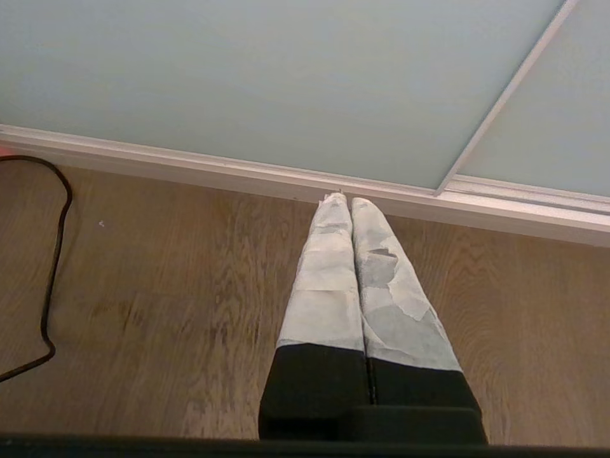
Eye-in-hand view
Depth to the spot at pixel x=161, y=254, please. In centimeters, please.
About 74.6cm.
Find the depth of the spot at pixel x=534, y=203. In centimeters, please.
Roughly 76.1cm from the viewpoint.
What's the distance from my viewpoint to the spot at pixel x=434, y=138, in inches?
It's 25.0in away.
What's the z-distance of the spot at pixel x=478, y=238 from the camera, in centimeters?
81.4cm or so.
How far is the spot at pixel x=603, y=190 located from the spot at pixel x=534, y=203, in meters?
Just about 0.111m.
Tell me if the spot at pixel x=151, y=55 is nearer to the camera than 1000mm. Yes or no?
Yes
